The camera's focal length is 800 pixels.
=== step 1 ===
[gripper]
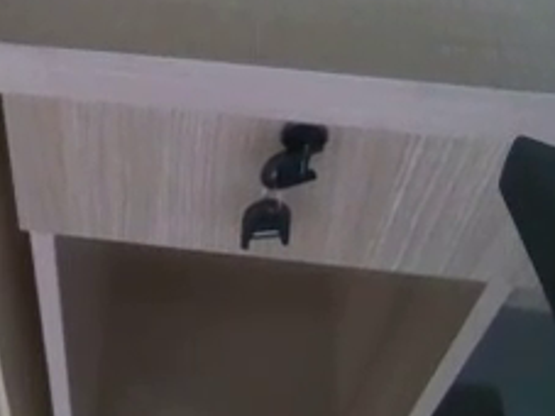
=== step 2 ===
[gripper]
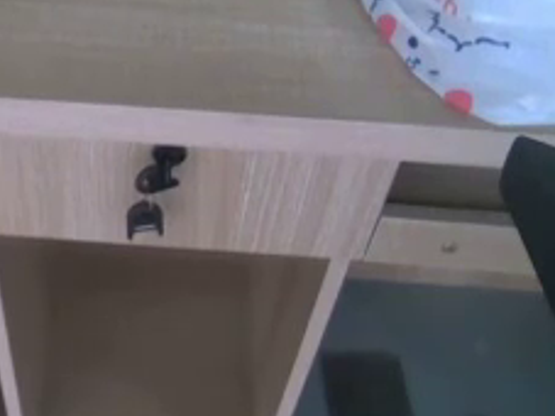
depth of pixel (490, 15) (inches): 18
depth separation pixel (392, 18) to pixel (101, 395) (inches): 17
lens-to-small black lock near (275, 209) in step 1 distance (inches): 16
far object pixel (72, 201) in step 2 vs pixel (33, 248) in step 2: pixel (33, 248) in step 2
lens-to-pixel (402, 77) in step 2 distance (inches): 21
